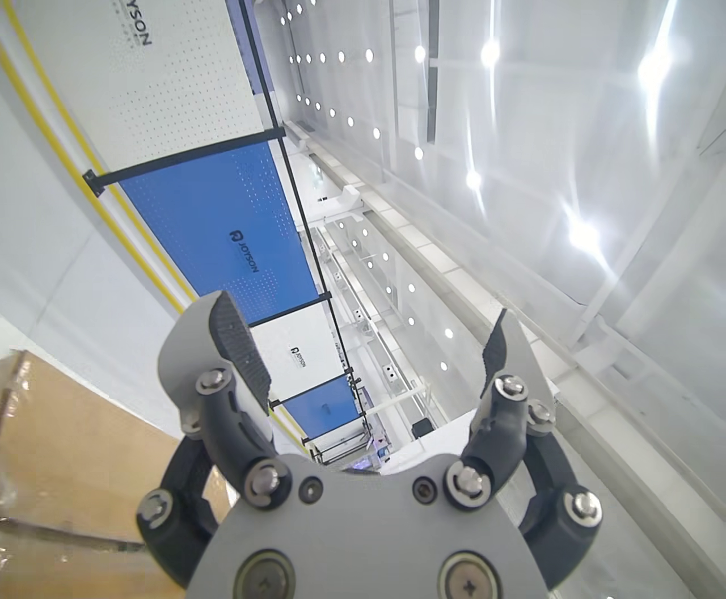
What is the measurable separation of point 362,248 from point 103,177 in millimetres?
10402

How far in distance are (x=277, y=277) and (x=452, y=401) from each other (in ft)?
26.39

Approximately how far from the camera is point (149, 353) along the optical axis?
148.0cm

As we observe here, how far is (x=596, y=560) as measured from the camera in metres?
5.20

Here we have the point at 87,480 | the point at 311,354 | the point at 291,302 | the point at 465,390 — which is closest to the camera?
the point at 87,480

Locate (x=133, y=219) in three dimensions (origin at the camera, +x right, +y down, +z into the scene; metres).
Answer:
(-1.591, -0.536, 1.734)

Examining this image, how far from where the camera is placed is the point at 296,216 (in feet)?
8.29

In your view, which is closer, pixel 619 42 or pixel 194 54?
pixel 194 54

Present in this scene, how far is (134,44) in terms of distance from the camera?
3.999ft

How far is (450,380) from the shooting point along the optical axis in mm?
9241

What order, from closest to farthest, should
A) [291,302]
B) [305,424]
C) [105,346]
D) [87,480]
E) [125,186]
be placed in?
[87,480], [105,346], [125,186], [291,302], [305,424]

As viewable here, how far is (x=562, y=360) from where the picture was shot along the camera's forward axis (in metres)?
6.92

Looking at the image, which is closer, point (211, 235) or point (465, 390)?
point (211, 235)

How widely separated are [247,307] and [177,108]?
1.52 m

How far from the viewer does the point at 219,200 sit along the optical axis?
183.0 centimetres

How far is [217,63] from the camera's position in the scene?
1.40 metres

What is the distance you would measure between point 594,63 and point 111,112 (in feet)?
22.04

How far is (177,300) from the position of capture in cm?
202.2

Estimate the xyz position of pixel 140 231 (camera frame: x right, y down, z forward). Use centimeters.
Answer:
(-159.5, -46.8, 180.3)

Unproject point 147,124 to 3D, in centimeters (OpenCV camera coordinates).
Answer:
(-126.4, -99.1, 144.3)

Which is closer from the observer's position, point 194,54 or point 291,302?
point 194,54

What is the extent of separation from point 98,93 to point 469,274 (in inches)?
358.37

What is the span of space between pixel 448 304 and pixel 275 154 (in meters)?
8.23
